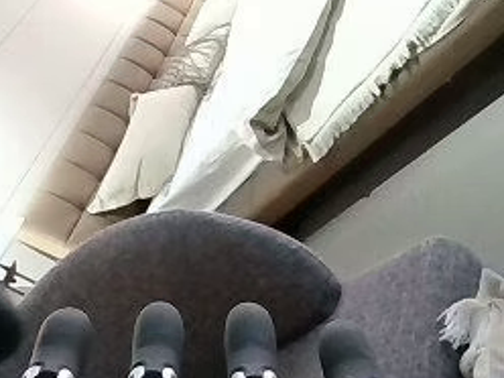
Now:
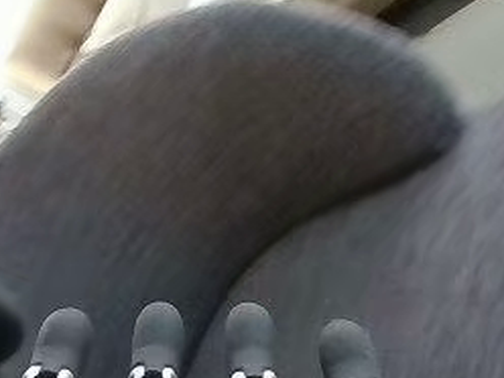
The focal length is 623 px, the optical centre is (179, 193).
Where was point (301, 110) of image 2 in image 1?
[227, 286]
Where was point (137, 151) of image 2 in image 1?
[112, 319]
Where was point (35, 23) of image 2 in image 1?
[43, 194]
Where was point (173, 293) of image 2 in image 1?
out of view
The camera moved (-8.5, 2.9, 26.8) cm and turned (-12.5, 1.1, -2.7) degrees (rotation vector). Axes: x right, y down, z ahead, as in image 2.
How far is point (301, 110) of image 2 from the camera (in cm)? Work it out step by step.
Match in image 1: (227, 286)
Lens distortion: small
Corrected for the turn = (227, 286) rotated by (12.5, -1.1, 2.7) degrees = (213, 151)
Disparity in x = 213 - 301 = -88 px
Pixels from centre = 213 - 179 = 34 px
Depth = (focal length * move right - pixels from centre * move ahead) / disparity = (623 * (-8.5) - 34 * 26.8) / (-88) = (-5295.5 - 911.2) / (-88) = -6206.7 / (-88) = 70.5 cm
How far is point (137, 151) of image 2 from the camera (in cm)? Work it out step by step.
Match in image 1: (112, 319)
Lens distortion: small
Corrected for the turn = (112, 319) rotated by (12.5, -1.1, 2.7) degrees = (99, 178)
Disparity in x = 99 - 137 = -38 px
Pixels from centre = 99 - 179 = -80 px
Depth = (focal length * move right - pixels from centre * move ahead) / disparity = (623 * (-8.5) - (-80) * 26.8) / (-38) = (-5295.5 - (-2144)) / (-38) = -3151.5 / (-38) = 82.9 cm
